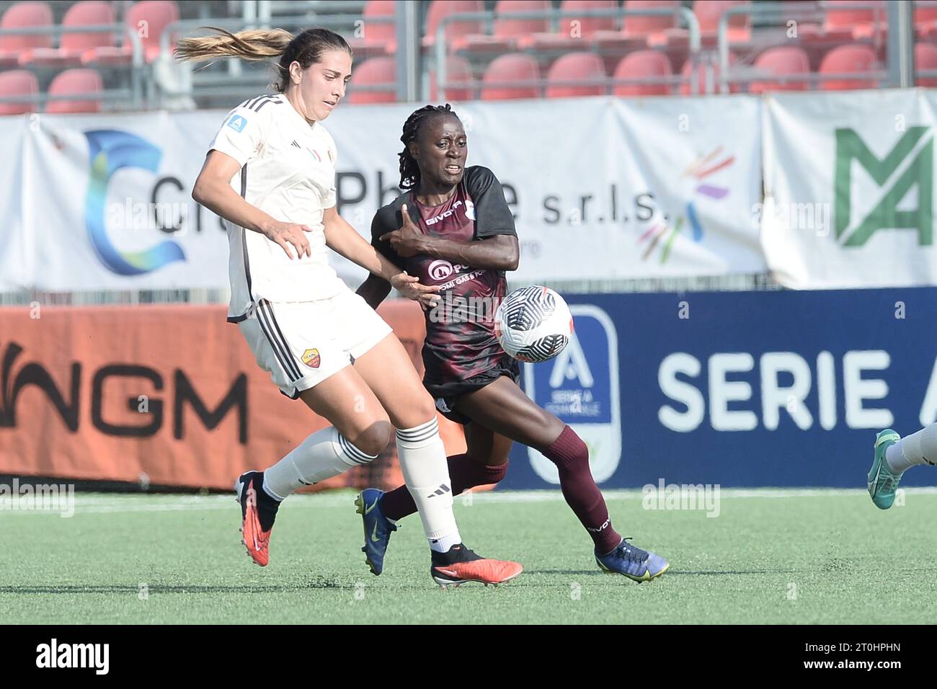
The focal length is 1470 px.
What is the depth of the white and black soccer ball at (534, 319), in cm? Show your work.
Endpoints: (494, 324), (573, 324)
Physical span ≈ 29.9 cm
Span in pixels = 573 - 494 = 79 px
Depth = focal length × physical span / span in pixels = 1470 × 29.9 / 79 = 556.4 cm
